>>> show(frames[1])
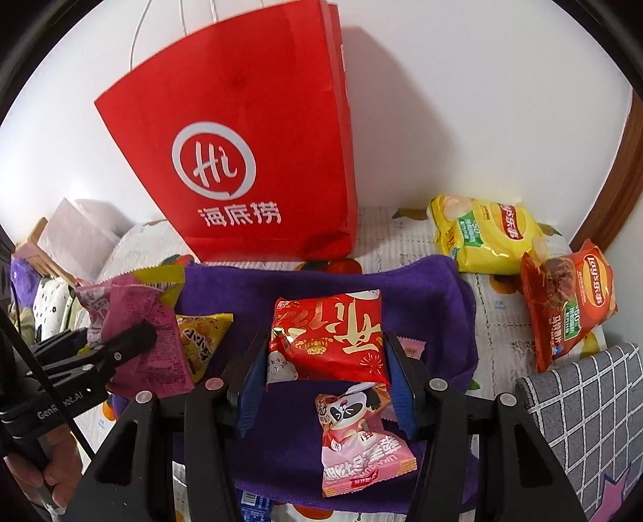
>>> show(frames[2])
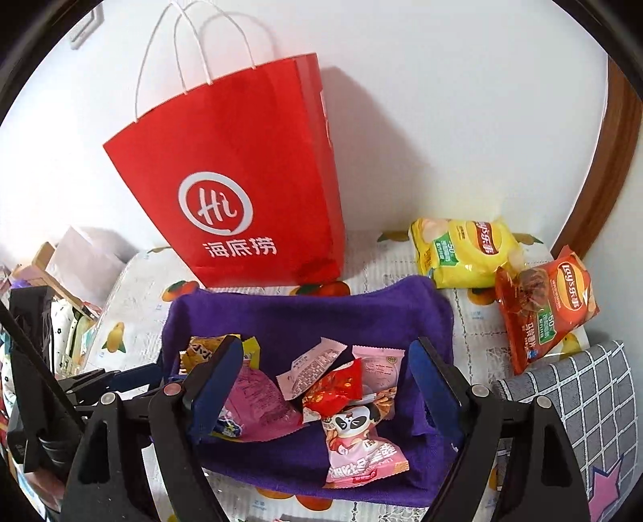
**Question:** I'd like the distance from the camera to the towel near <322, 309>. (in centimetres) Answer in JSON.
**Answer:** {"answer_cm": 27.8}

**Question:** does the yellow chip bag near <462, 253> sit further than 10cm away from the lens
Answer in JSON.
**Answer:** {"answer": true}

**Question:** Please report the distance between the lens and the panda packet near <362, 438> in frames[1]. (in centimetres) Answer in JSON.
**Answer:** {"answer_cm": 13.1}

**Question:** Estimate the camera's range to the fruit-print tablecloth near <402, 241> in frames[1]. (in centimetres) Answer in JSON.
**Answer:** {"answer_cm": 30.8}

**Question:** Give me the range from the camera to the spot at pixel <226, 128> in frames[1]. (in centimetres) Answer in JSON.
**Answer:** {"answer_cm": 15.4}

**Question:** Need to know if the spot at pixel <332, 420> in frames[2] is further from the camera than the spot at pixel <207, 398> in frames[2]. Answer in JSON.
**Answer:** {"answer": true}

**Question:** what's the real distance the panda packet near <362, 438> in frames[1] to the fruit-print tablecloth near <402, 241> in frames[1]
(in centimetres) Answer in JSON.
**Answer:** {"answer_cm": 24.1}

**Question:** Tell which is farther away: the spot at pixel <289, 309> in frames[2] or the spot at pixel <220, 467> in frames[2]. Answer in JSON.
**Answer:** {"answer": "spot at pixel <289, 309> in frames[2]"}

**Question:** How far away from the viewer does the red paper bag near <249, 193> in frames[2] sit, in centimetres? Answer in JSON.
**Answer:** {"answer_cm": 21.2}

